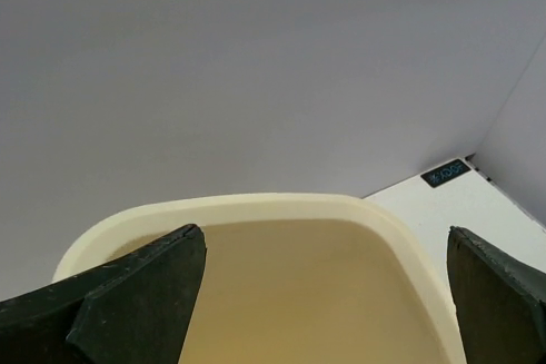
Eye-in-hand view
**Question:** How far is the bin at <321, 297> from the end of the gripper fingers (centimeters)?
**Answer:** 20.5

